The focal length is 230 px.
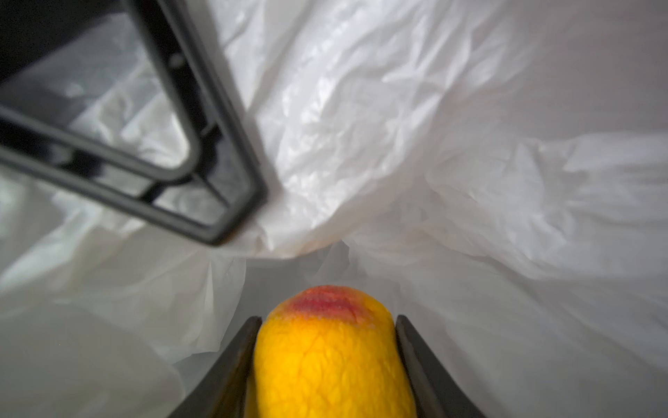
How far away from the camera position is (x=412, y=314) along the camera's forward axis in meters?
0.189

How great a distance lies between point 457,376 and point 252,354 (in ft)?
0.526

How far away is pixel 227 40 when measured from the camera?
0.049m

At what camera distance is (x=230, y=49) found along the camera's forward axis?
4.9 cm

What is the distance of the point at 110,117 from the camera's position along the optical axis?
0.049m

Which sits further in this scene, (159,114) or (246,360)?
(246,360)

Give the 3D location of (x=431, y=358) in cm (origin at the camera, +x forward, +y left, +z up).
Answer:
(7.0, -3.1, -4.4)

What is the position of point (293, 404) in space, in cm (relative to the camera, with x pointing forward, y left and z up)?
(6.2, 0.9, -5.1)

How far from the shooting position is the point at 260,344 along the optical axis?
0.256 feet

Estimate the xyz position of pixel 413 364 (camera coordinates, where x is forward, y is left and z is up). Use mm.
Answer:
(72, -26, -48)

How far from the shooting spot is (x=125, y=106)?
0.161 feet

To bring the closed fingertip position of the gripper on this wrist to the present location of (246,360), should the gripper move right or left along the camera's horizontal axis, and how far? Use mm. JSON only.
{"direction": "left", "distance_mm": 26}

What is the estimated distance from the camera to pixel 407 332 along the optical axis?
0.081m

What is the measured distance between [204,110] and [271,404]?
0.073m

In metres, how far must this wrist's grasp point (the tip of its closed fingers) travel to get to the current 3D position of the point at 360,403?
0.034

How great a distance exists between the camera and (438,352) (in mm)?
174

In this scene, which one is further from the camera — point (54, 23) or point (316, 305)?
point (316, 305)

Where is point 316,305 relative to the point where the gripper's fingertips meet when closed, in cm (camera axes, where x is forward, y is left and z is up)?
(-1.3, 0.3, 1.6)

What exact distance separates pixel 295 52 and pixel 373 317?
78mm

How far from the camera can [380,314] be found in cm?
8.5

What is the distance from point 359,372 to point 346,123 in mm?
63

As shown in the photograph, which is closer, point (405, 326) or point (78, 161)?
point (78, 161)

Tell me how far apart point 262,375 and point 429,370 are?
0.049 m
